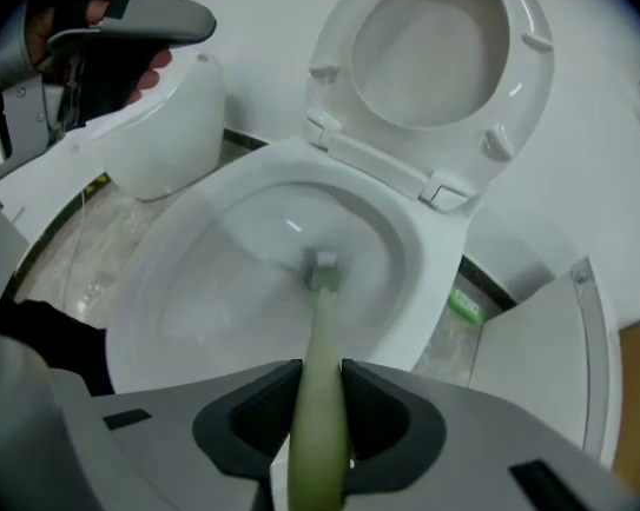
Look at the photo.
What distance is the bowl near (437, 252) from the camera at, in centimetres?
21.5 centimetres
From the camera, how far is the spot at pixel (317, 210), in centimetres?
39.0 centimetres
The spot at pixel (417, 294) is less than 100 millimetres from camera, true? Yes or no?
no
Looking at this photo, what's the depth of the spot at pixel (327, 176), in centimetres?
30.8 centimetres
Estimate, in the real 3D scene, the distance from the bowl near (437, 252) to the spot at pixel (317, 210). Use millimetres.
258 millimetres
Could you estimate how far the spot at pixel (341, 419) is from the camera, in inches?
2.6 inches
